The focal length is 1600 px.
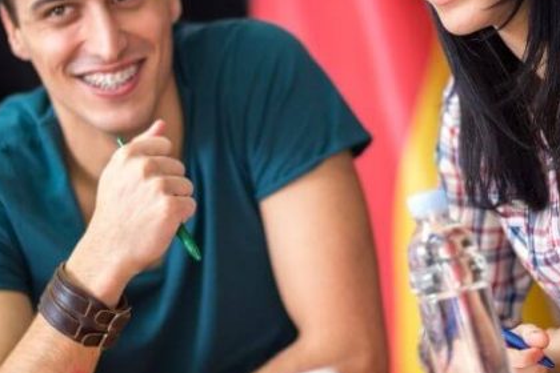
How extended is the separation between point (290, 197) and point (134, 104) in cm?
27

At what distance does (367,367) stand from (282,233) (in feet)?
0.80

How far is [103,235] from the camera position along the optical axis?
6.83 feet

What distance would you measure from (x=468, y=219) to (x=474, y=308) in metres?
0.50

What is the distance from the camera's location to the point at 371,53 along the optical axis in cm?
363

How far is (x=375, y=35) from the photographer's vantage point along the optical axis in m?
3.60

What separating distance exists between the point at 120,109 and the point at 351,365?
1.67 ft

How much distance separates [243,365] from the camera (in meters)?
2.35

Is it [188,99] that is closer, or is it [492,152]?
[492,152]

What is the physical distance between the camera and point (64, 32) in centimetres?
237

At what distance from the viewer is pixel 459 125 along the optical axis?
2.21m

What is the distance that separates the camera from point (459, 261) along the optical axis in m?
1.68

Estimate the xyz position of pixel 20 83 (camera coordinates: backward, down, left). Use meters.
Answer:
(-4.27, -0.28, 0.69)

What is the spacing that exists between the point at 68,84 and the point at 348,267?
50cm

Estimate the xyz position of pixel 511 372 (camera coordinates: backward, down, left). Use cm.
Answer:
(-165, 19, -24)

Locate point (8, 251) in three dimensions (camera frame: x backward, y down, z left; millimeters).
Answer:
(-2306, 93, 389)

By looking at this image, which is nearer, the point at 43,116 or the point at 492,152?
the point at 492,152

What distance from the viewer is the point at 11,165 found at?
2.37 meters

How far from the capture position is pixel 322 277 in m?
2.28

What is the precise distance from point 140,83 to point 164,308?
0.33 m
